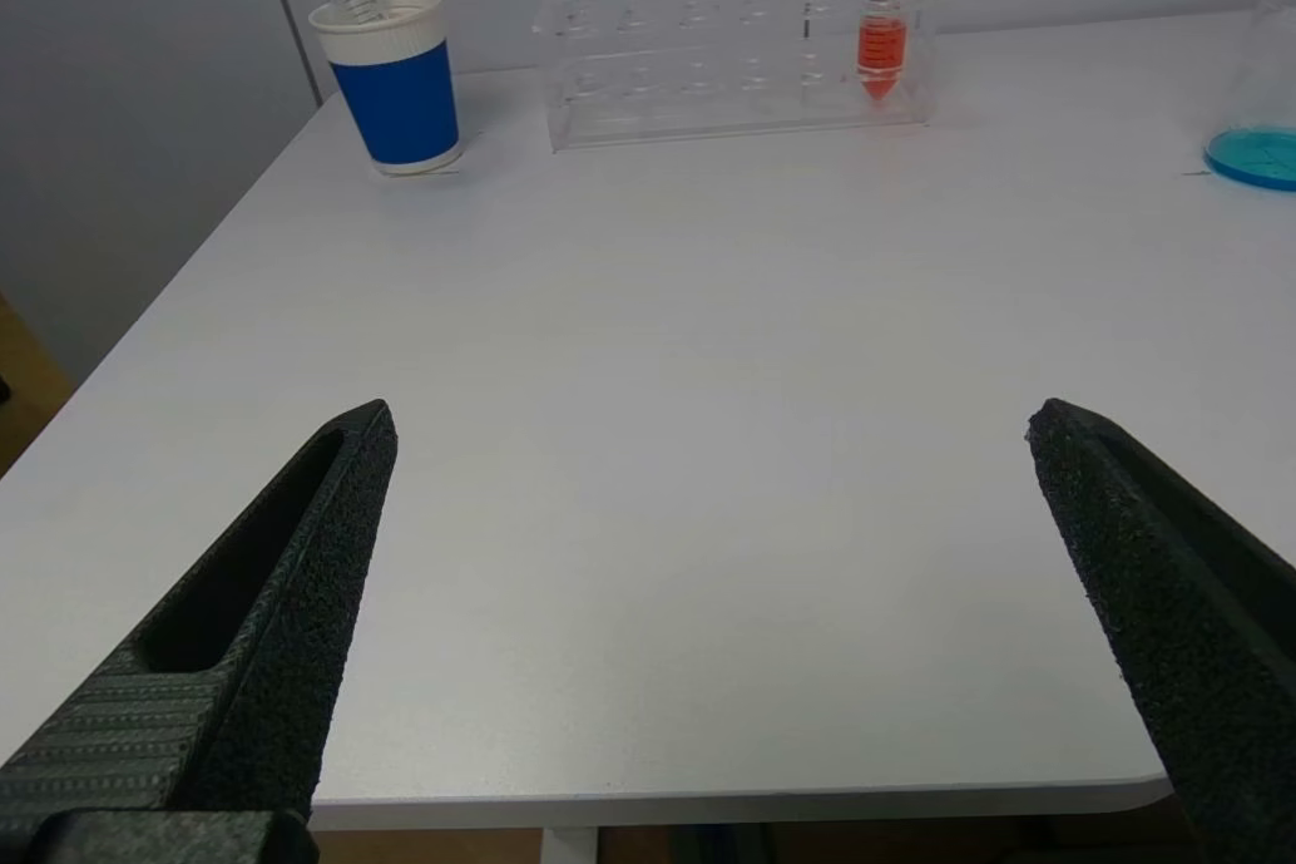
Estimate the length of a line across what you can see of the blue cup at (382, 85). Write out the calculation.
True size ≈ 6.9 cm
Edges: (340, 92), (451, 76)
Size in the image = √((451 − 340)² + (92 − 76)²) = 112 px
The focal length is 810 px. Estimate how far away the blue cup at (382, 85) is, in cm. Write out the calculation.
Depth = focal length × true size / size in the image = 810 × 6.9 / 112 = 49.9 cm
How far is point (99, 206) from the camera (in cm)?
78.4
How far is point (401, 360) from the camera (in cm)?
37.1
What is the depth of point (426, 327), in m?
0.389
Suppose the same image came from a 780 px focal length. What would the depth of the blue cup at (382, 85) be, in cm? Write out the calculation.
Depth = focal length × true size / size in the image = 780 × 6.9 / 112 = 48.1 cm
